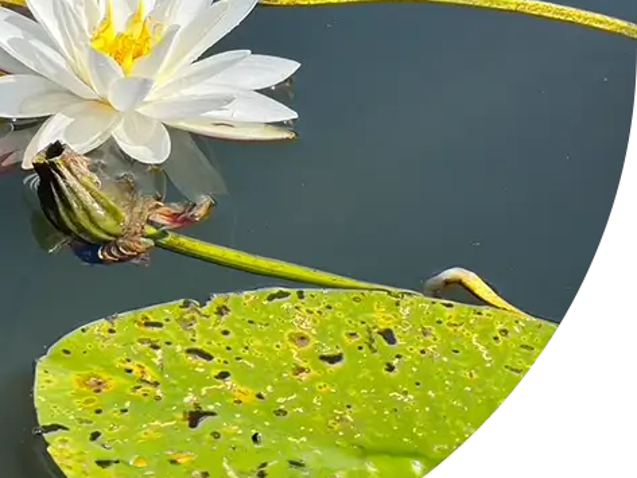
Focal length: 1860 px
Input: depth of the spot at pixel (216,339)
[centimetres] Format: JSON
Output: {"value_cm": 60.7}
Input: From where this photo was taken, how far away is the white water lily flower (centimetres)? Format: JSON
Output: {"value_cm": 64.7}
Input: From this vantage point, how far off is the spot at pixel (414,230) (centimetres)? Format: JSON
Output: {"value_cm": 64.3}
